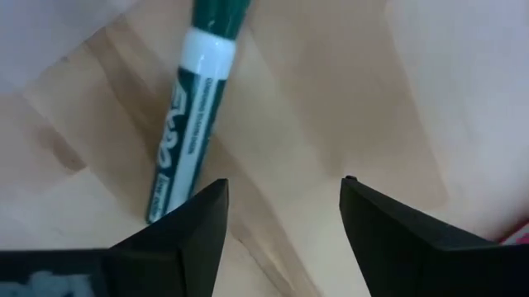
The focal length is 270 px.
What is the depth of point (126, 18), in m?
0.097
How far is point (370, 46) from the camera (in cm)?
10.0
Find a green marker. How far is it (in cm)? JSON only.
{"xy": [208, 52], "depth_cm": 9.2}
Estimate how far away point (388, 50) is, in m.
0.101
